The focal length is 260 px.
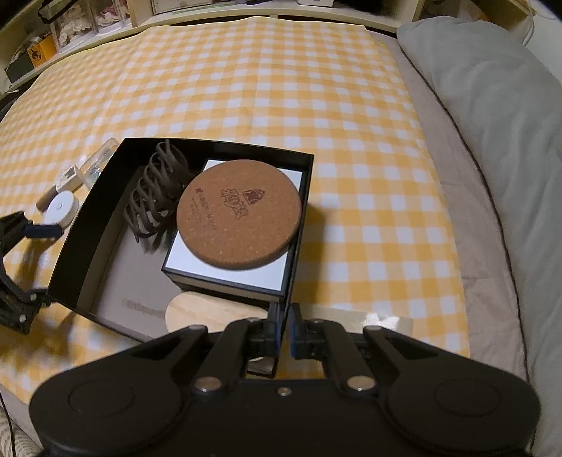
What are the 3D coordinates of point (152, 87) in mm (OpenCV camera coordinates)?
(-223, -257, 334)

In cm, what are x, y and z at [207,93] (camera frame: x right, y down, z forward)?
(-11.6, -21.7, 32.4)

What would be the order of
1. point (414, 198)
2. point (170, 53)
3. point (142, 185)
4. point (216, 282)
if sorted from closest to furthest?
point (216, 282) < point (142, 185) < point (414, 198) < point (170, 53)

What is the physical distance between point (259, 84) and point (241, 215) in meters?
0.255

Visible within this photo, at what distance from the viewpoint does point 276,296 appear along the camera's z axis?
0.573 feet

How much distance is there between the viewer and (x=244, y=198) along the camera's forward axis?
19.5 cm

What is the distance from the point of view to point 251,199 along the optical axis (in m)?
0.195

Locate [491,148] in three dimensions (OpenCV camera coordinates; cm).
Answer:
(28.3, -13.0, 26.1)

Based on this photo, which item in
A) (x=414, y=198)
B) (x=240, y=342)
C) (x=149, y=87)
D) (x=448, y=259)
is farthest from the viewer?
(x=149, y=87)

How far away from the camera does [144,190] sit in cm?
21.5

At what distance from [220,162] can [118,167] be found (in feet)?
0.366

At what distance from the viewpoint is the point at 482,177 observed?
0.304 m

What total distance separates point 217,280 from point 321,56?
0.419 m

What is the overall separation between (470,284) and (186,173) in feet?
1.020

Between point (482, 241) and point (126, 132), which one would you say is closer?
point (482, 241)

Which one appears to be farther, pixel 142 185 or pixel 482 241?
pixel 482 241

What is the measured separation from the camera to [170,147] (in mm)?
203

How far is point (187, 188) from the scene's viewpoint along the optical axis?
19.8cm

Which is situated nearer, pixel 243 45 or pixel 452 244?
pixel 452 244

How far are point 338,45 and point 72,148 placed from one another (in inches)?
19.79

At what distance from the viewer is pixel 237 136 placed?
0.291 meters

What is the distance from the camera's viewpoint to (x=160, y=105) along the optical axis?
12.45 inches

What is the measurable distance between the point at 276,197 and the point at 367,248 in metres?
0.106
